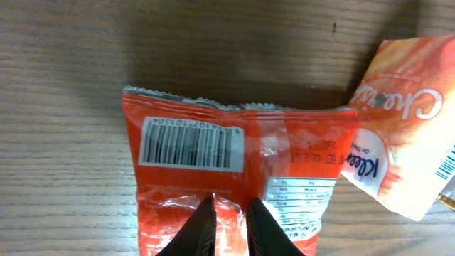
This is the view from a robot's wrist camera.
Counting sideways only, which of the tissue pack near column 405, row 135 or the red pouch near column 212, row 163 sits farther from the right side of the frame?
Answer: the red pouch
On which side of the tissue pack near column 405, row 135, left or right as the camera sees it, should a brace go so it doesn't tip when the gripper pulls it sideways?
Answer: left
